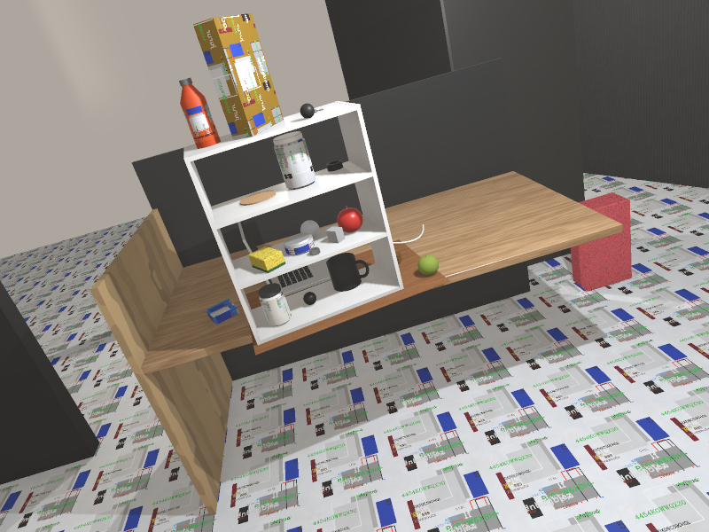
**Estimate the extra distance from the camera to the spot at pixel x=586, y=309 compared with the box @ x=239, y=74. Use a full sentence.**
Compared with the box @ x=239, y=74, the spot at pixel x=586, y=309 is farther from the lens by 3.3 feet.

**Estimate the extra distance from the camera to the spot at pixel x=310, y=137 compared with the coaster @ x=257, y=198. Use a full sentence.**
Compared with the coaster @ x=257, y=198, the spot at pixel x=310, y=137 is farther from the lens by 2.1 feet.

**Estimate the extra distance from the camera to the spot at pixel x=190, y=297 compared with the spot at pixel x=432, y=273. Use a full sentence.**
Compared with the spot at pixel x=432, y=273, the spot at pixel x=190, y=297 is farther from the lens by 1.1 feet.

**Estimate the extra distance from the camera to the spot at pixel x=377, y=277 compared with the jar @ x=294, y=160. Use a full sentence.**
Compared with the jar @ x=294, y=160, the spot at pixel x=377, y=277 is farther from the lens by 0.8 feet.

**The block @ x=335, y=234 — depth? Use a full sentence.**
In camera coordinates, the block @ x=335, y=234 has a depth of 4.6 feet.

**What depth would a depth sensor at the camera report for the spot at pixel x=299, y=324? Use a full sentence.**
The distance from the camera to the spot at pixel x=299, y=324 is 4.7 feet.

